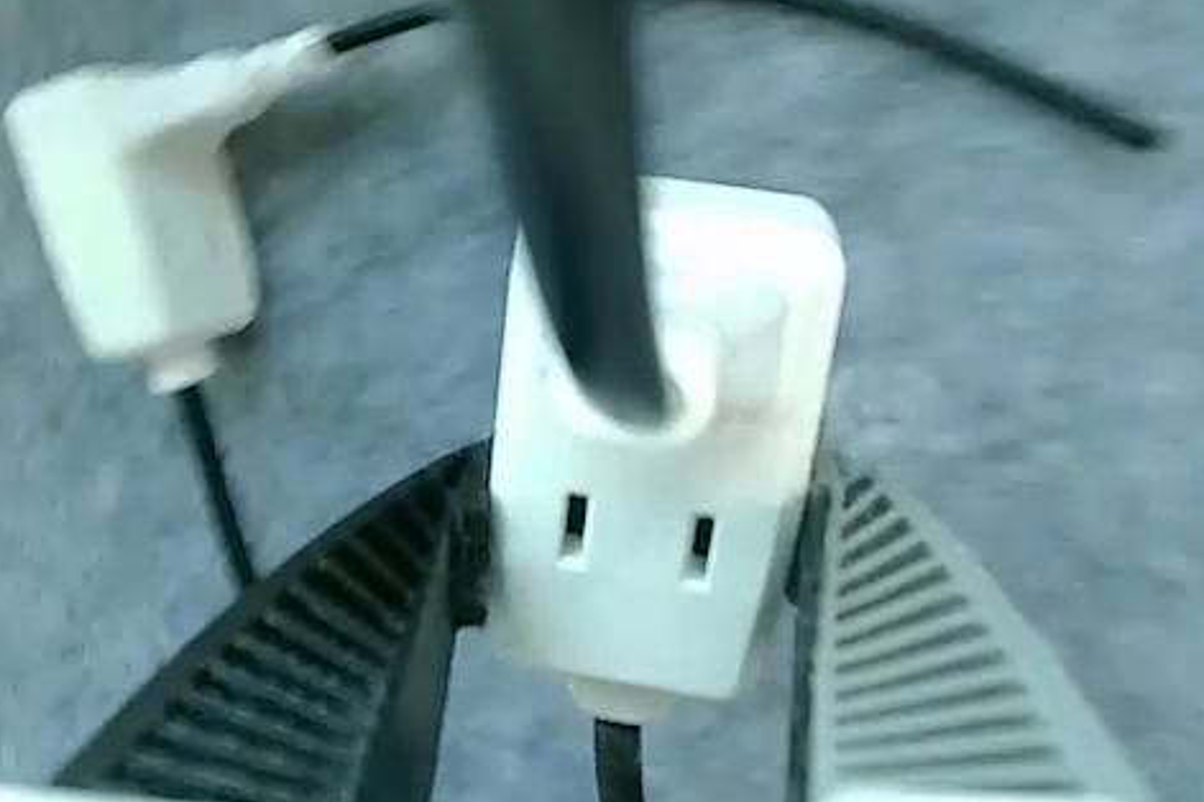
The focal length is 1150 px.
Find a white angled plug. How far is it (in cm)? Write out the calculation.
Location: (141, 228)
Endpoints: (173, 64), (221, 336)
Apparent size = √((221 - 173)² + (336 - 64)²) = 276 px
Physical size ≈ 4.7 cm
Depth = focal length × physical size / apparent size = 1150 × 4.7 / 276 = 19.6 cm
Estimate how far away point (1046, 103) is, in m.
0.16
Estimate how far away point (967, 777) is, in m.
0.08
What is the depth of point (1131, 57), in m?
0.15
